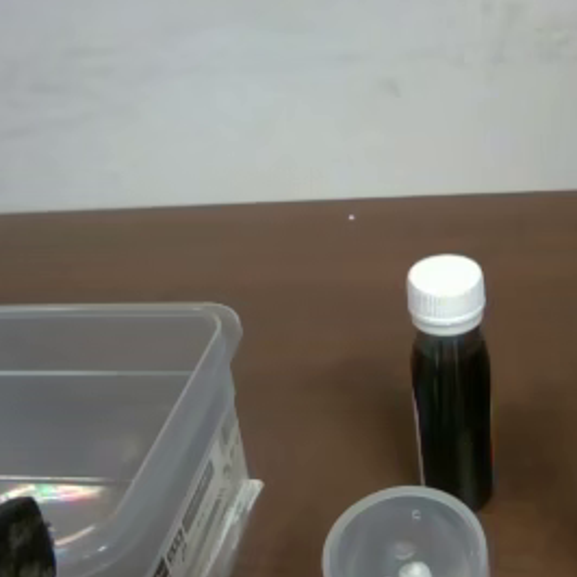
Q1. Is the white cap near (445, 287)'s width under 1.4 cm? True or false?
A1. False

